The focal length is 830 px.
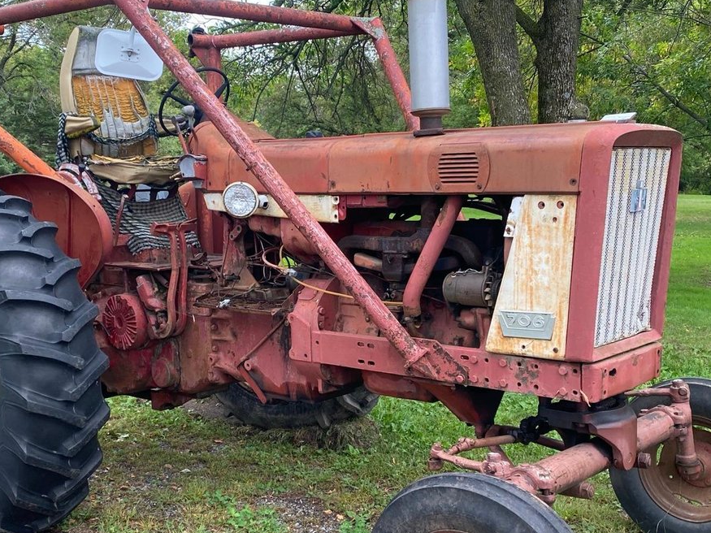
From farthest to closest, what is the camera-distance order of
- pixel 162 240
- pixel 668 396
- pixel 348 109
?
pixel 348 109 → pixel 162 240 → pixel 668 396

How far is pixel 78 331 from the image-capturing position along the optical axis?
10.4ft

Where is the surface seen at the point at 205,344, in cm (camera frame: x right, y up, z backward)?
(-70, -36, -383)

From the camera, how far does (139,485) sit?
4066mm

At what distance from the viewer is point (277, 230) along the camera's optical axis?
137 inches

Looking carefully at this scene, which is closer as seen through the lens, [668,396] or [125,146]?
[668,396]

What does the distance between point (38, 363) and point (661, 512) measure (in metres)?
2.59

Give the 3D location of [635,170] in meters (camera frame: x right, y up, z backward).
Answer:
(0.94, 0.32, -2.87)

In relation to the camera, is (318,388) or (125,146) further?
(125,146)

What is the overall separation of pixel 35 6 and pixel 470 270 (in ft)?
6.55

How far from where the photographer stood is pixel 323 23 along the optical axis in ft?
12.4

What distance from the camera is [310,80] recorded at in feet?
26.3

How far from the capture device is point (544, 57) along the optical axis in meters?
7.89

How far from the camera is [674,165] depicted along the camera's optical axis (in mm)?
3138

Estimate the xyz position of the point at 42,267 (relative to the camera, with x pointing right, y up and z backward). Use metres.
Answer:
(-1.24, 0.00, -3.24)

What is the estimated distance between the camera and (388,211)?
3.33 m

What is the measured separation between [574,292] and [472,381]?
0.47 metres

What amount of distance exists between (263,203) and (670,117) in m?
10.5

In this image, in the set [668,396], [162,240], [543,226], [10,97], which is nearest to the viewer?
[543,226]

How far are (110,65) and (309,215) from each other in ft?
6.14

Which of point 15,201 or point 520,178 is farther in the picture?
point 15,201

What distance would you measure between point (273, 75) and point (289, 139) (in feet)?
14.4

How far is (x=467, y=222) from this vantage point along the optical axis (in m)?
3.13
